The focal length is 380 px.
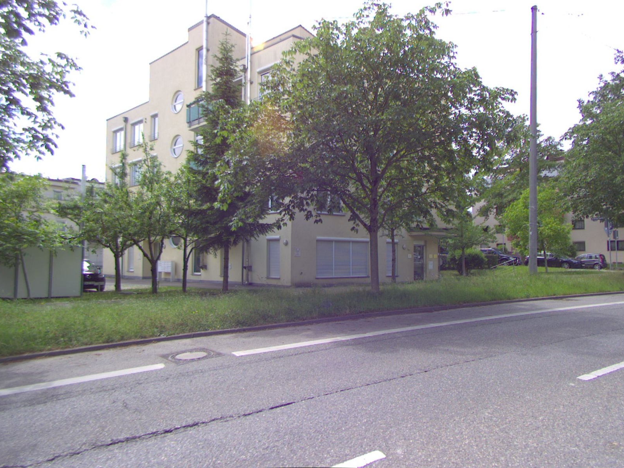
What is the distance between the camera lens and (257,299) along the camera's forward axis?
1034 cm

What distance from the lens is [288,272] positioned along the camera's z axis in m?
19.0

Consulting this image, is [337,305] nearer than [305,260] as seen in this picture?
Yes

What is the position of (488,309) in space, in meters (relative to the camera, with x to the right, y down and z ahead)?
(4.41, 1.82, 9.56)

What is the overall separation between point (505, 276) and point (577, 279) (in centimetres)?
261

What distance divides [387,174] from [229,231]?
20.2ft

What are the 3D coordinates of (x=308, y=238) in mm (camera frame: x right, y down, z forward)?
(-194, 235, 19694)

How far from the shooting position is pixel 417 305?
10040mm

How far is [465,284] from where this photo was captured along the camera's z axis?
42.5ft

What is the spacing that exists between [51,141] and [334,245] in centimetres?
1458

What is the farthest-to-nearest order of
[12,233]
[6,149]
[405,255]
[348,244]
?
[405,255], [348,244], [12,233], [6,149]

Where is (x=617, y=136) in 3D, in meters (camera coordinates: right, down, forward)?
(13.16, -4.03, 16.54)

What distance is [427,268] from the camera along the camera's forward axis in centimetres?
2443

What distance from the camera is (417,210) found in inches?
530

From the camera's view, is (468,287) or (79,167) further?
(79,167)

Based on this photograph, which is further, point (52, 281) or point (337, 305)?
point (52, 281)

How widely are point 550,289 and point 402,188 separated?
5975 mm

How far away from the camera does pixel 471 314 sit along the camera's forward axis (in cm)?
890

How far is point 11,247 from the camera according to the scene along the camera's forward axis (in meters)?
11.5

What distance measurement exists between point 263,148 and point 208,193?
498cm

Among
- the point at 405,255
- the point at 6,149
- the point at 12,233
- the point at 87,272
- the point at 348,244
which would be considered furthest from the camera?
the point at 405,255

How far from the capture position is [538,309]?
9308 mm

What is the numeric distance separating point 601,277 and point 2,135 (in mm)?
20153
